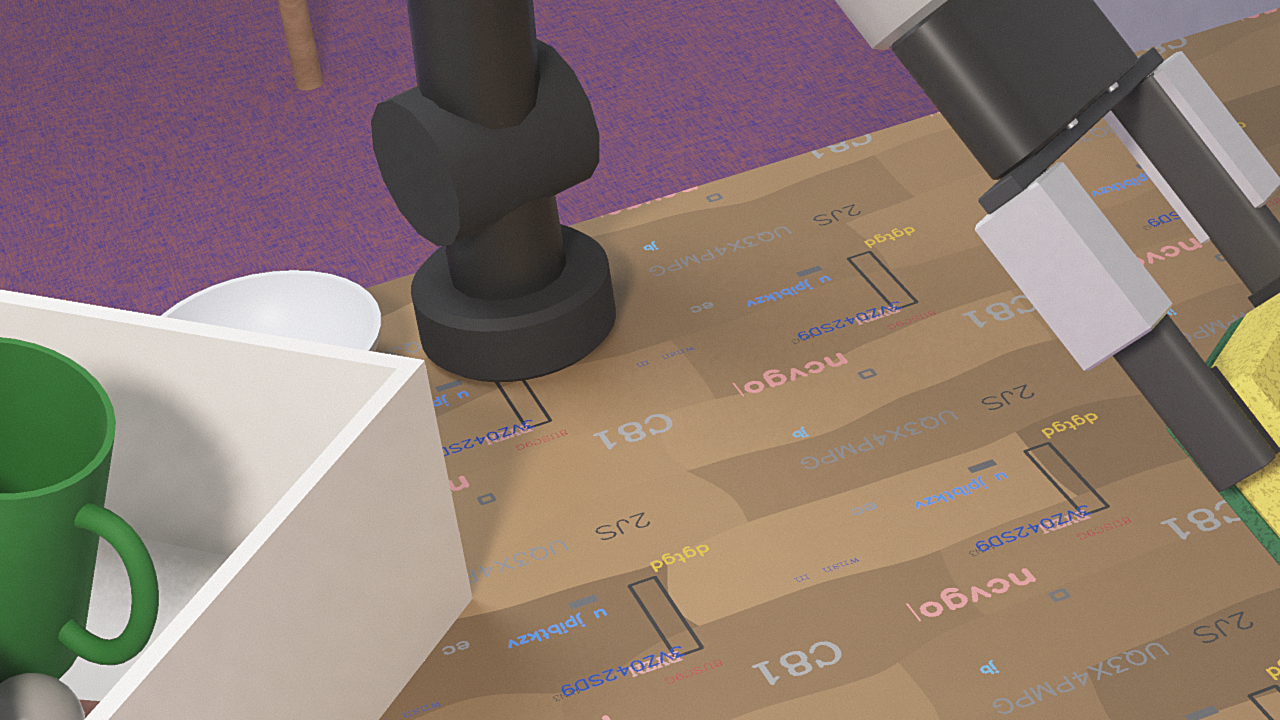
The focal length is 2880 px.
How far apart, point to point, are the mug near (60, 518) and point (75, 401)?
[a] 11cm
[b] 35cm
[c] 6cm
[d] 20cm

c

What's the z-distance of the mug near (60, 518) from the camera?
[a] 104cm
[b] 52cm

a

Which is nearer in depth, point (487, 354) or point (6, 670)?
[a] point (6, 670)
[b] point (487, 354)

a

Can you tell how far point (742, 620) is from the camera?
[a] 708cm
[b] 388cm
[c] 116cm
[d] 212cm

c

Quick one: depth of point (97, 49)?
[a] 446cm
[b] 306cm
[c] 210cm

b

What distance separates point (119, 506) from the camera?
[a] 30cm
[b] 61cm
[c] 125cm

c

